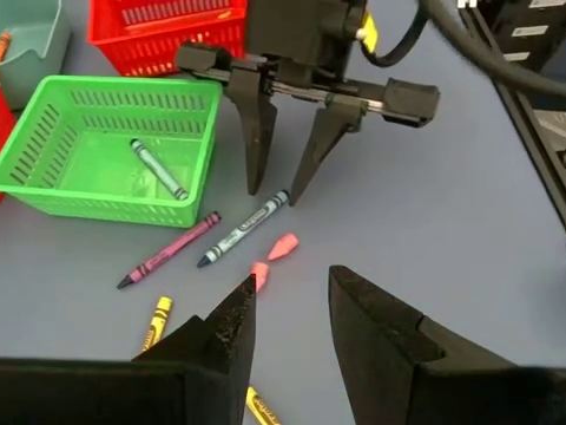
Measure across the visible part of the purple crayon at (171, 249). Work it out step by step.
True size ≈ 9.1 cm
Endpoints: (118, 288), (219, 214)
Size in the image = sqrt((219 - 118)^2 + (288 - 214)^2) = 125 px
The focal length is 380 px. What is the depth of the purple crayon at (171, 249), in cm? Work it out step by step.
Depth = focal length * true size / size in the image = 380 * 9.1 / 125 = 27.7 cm
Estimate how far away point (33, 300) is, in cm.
27.9
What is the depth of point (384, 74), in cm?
36.3
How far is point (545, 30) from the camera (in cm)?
53.4
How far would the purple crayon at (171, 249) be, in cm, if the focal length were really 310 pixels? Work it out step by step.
Depth = focal length * true size / size in the image = 310 * 9.1 / 125 = 22.6 cm
